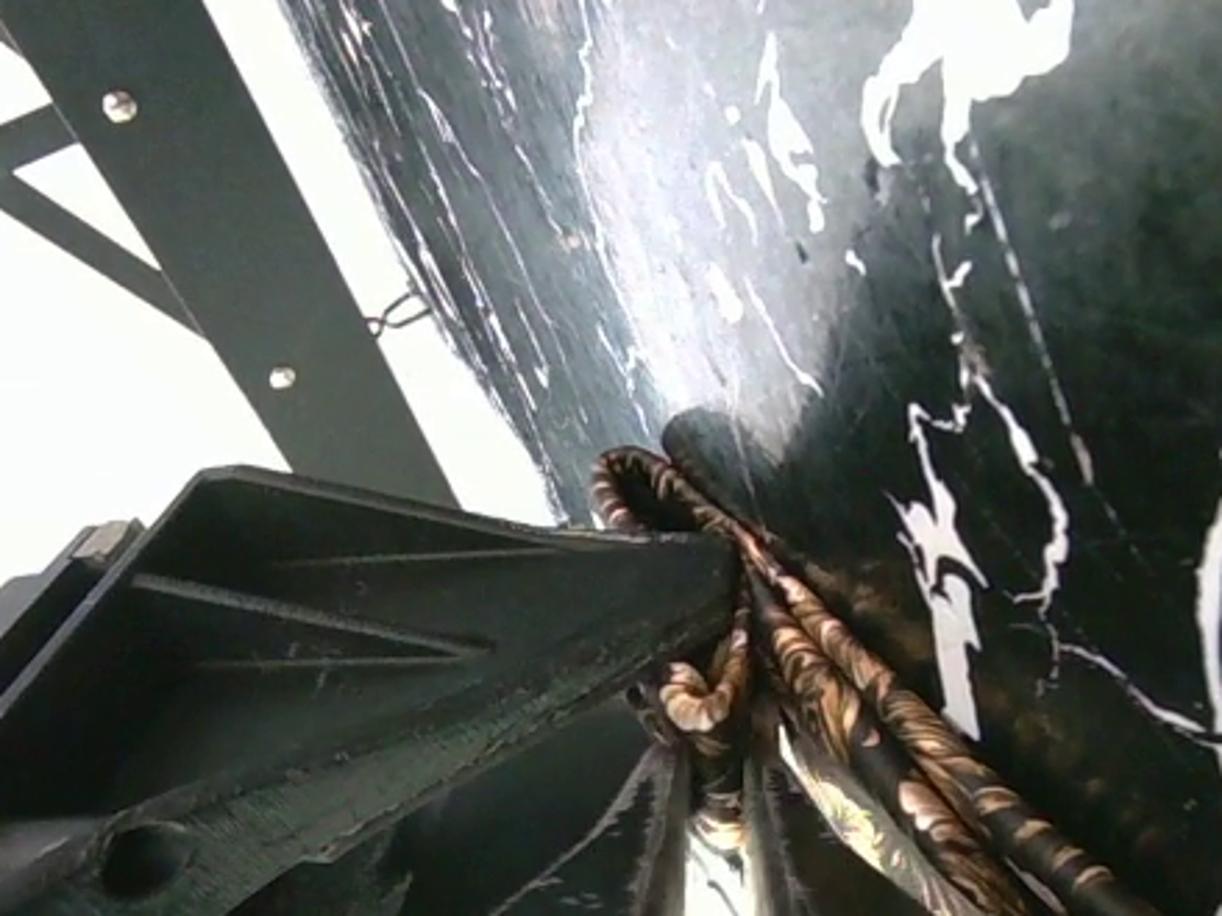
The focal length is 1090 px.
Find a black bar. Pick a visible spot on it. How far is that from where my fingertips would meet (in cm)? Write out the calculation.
Where the fingertips would meet: at (716, 764), depth ≈ 14.9 cm
Black bar: at (109, 18), depth ≈ 30.0 cm
Forward = object depth - fingertip depth = 30.0 - 14.9 = 15.1 cm
Right of the fingertips ≈ -17.1 cm
Down from the fingertips ≈ -18.7 cm
Distance = √(forward² + right² + down²) = √(15.1² + (-17.1)² + (-18.7)²) = 29.5 cm
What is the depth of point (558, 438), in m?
0.264
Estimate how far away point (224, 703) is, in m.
0.145
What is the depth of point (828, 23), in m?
0.070
